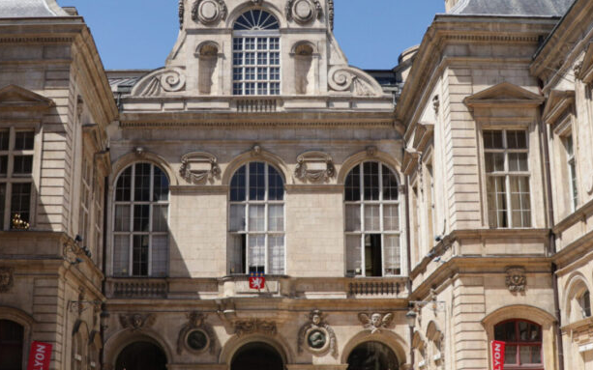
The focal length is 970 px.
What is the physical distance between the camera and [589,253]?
22392 millimetres

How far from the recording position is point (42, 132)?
24917mm

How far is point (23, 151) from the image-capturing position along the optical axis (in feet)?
82.5

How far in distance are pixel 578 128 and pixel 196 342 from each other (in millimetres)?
14159

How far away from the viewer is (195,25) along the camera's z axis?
34.3 metres

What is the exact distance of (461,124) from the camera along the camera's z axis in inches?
1019

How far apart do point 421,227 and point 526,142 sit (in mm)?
5682

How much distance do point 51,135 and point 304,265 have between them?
421 inches

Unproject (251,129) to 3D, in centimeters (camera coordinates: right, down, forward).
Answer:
(-156, -189, 3297)

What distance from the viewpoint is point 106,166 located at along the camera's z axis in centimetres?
3208

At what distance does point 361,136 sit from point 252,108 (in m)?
3.85

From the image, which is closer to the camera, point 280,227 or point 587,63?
point 587,63

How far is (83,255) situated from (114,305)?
5025 millimetres

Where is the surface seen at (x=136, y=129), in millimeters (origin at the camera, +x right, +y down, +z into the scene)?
(-5507, -1902, 33075)

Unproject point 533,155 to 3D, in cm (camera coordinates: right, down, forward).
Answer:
(626, -80, 2593)

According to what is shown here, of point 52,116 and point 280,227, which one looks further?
point 280,227

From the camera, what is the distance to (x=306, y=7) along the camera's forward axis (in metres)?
34.7

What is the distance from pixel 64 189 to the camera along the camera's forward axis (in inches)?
968

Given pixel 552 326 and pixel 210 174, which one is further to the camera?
pixel 210 174

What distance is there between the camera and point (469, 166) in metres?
25.6

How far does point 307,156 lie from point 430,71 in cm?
637
